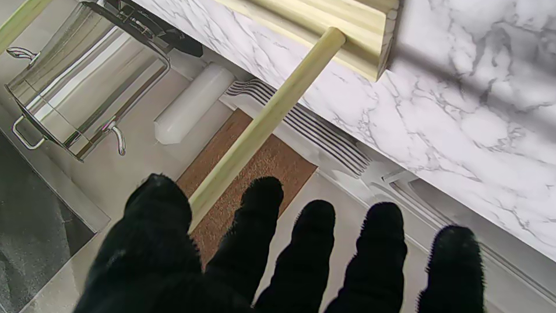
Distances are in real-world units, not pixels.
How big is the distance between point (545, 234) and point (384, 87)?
0.751 ft

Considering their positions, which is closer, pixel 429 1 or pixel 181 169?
pixel 429 1

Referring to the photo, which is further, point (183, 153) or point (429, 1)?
point (183, 153)

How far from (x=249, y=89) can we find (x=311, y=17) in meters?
0.302

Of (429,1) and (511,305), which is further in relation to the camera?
(511,305)

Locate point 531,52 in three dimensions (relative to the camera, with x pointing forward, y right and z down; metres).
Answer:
(0.158, 0.124, -0.051)

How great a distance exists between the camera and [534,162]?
0.766 feet

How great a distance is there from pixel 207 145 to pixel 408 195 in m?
0.309

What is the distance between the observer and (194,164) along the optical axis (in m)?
0.499

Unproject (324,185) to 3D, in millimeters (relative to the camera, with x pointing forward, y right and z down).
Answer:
(476, 68, 43)

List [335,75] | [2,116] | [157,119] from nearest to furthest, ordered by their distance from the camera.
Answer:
1. [335,75]
2. [157,119]
3. [2,116]

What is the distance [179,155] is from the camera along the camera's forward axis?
0.505 meters

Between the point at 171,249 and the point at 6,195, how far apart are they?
62.3cm

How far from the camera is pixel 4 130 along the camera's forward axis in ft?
1.849

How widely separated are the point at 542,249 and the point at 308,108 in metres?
0.321

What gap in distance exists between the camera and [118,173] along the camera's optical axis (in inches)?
19.90

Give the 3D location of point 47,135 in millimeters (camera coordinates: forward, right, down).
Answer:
(545, -407, -37)

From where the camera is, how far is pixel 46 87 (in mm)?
587

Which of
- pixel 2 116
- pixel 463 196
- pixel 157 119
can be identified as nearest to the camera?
pixel 463 196

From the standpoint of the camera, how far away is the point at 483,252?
43.8 centimetres

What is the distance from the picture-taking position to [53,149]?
1.750 ft

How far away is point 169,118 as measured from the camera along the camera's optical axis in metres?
0.520

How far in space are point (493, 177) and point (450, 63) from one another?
5.91 inches
